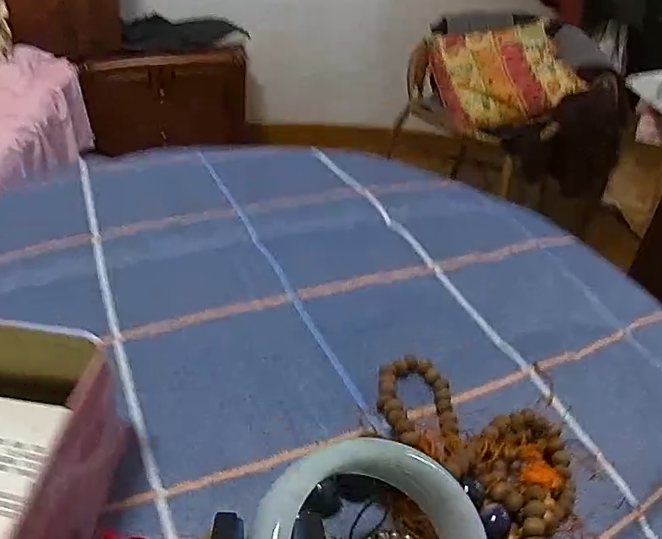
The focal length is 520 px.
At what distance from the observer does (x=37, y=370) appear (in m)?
0.173

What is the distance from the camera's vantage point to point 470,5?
6.530 ft

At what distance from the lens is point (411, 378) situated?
0.230m

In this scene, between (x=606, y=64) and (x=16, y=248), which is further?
(x=606, y=64)

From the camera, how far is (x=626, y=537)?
0.169 meters

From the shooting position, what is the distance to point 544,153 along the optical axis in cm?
121.9

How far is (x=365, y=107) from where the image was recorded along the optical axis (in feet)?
7.161

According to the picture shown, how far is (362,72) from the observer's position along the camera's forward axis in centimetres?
208.8

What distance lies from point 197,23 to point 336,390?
1.822m

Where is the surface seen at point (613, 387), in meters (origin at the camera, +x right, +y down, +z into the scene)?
(0.151, 0.053, 0.241)

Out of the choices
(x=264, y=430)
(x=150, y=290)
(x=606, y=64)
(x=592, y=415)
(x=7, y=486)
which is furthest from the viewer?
(x=606, y=64)

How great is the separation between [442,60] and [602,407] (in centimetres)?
139.0

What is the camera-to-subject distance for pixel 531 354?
254 mm

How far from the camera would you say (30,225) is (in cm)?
29.1

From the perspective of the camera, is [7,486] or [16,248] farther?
[16,248]

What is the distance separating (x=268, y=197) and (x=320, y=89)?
6.181ft

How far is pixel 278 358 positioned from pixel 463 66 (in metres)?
1.394

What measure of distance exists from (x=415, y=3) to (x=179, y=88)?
3.462 ft

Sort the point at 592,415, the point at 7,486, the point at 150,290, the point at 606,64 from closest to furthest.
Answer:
the point at 7,486 < the point at 592,415 < the point at 150,290 < the point at 606,64

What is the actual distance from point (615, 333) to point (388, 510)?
0.636 ft

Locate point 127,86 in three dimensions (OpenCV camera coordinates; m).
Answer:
(-0.613, -0.616, 1.503)

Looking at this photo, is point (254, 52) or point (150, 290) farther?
point (254, 52)

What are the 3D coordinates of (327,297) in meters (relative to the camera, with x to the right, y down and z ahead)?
(-0.002, 0.015, 0.268)
